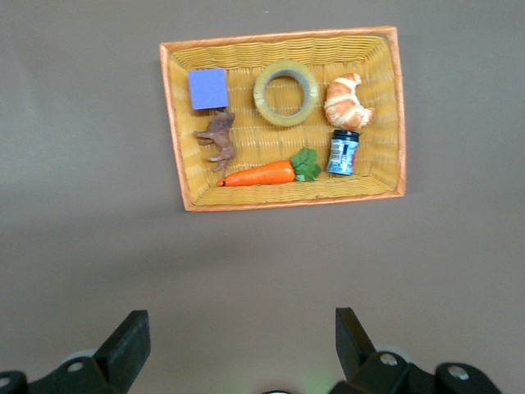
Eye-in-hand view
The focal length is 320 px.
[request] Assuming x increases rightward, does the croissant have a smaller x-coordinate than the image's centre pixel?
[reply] no
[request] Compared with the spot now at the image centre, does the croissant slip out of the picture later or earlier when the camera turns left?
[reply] earlier
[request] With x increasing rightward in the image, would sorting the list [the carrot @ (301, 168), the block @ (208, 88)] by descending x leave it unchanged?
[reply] yes
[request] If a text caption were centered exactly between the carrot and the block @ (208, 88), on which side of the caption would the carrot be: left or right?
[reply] right
